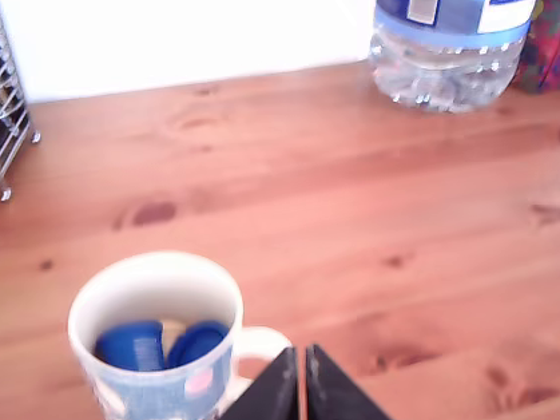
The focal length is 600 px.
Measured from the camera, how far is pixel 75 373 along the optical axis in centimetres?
35.7

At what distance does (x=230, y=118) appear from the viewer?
2.004 ft

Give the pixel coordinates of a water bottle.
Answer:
(459,0)

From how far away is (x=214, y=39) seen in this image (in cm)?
65.4

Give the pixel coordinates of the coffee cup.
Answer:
(161, 360)

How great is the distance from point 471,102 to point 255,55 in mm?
238

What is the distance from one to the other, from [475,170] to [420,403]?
0.868 feet

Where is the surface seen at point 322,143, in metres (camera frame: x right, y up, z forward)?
(0.041, 0.063, 0.578)

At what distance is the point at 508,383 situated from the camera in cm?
36.2

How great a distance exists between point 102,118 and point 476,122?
0.376m

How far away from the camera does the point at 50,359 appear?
36.5 centimetres

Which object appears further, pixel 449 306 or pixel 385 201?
pixel 385 201

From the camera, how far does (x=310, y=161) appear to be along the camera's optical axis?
0.551 meters

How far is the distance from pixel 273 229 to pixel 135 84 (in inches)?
10.96

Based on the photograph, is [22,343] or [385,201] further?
[385,201]

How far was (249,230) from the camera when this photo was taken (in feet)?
1.542

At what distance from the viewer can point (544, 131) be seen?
1.987 ft

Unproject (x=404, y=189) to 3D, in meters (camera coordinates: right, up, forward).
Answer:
(0.107, 0.018, 0.521)

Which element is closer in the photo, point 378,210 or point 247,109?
point 378,210

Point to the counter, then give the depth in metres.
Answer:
(417, 266), 0.442 metres
